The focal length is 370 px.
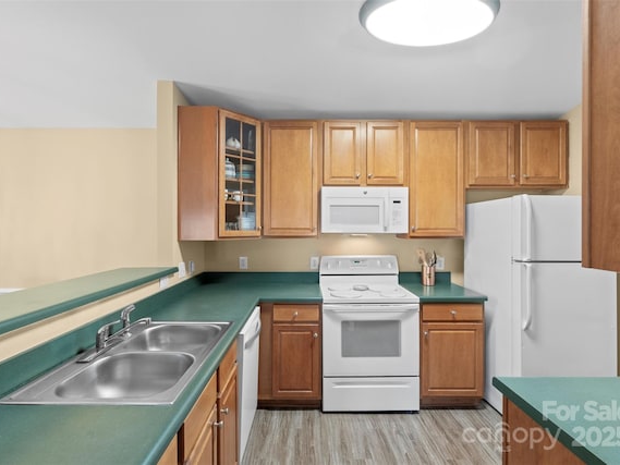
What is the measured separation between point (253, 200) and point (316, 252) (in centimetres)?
80

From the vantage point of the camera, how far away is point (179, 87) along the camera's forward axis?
2.57 meters

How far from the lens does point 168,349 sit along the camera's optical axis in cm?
190

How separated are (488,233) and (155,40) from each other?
8.54 ft

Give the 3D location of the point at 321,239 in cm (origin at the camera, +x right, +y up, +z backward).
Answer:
(11, -6, -348)

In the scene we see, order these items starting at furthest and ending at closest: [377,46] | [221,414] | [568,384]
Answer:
[377,46], [221,414], [568,384]

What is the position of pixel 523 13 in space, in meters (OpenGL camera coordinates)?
(0.98, 1.01, -1.72)

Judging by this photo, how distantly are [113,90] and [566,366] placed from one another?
3661 millimetres

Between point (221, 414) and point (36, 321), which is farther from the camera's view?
point (221, 414)

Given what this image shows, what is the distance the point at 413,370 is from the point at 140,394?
2.00 meters

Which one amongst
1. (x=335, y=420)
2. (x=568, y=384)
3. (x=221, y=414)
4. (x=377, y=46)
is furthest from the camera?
(x=335, y=420)

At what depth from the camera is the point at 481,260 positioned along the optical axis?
3.03 meters

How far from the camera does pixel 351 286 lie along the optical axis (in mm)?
3279

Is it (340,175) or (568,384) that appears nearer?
(568,384)

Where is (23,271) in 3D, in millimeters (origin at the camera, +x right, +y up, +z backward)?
(-2690, -368, -3460)

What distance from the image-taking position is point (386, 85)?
2535 mm

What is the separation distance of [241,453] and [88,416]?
130 centimetres

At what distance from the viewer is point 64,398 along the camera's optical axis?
1109mm

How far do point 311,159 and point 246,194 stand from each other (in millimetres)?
619

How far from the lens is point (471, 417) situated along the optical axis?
2749 millimetres

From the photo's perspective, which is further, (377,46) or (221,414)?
(377,46)

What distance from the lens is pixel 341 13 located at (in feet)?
5.61

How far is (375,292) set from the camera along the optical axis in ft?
9.90
